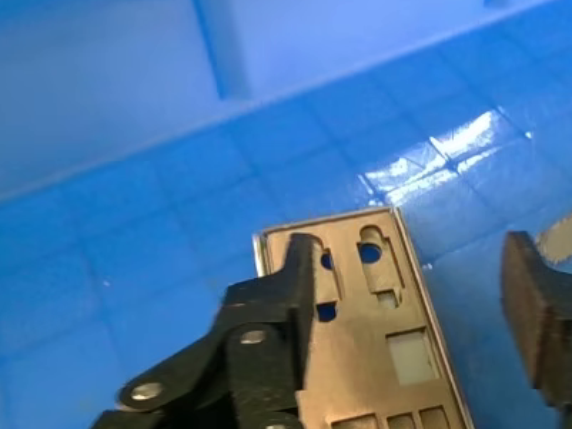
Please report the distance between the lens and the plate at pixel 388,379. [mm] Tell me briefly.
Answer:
Somewhere near 165 mm.
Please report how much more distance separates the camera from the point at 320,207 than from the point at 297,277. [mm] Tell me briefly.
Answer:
72 mm.
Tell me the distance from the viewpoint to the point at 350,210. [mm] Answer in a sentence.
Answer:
It's roughly 210 mm from the lens.
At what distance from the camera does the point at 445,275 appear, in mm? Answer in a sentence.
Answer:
That's 188 mm.
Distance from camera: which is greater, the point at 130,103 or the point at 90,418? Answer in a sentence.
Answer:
The point at 130,103 is the more distant one.
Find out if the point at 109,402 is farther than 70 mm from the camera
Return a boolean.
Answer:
True
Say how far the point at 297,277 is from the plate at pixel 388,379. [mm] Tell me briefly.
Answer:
Just about 46 mm.
